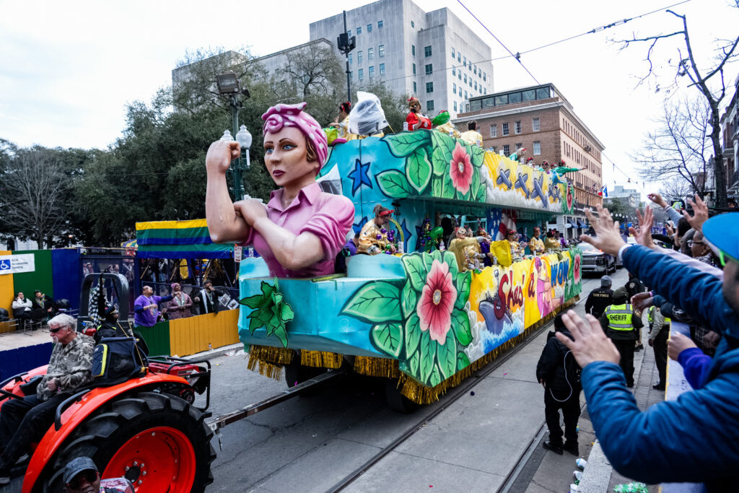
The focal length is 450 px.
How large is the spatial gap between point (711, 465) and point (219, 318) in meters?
10.2

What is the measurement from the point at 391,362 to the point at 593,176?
211 ft

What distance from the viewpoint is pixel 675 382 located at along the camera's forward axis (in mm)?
3465

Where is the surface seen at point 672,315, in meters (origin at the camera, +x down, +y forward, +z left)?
(0.70, 4.60, -3.06)

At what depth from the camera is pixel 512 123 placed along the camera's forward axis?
48.1 m

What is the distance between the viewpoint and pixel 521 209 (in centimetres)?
1111

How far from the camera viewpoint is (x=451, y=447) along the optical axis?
502 centimetres

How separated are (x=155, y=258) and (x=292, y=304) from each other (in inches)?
555

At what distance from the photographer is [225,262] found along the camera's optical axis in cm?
1767

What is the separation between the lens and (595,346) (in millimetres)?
1638

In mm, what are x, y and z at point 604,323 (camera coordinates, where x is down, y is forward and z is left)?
(1080, 6363, -3286)

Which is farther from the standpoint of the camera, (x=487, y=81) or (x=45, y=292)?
(x=487, y=81)

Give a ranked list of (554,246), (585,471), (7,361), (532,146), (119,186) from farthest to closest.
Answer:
1. (532,146)
2. (119,186)
3. (554,246)
4. (7,361)
5. (585,471)

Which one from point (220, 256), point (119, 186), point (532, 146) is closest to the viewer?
point (220, 256)

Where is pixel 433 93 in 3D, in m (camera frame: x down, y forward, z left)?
(-19.62, 58.34, -8.19)

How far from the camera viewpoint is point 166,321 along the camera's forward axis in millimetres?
9250

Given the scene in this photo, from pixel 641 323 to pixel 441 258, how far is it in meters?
3.08

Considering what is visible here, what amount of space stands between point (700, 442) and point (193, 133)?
85.4 ft

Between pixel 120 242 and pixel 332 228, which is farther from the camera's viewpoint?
pixel 120 242

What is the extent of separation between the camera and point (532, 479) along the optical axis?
4328 mm

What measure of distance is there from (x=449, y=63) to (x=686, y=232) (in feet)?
190

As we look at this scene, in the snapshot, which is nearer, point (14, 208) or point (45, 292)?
point (45, 292)

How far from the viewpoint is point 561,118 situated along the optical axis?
4638 cm
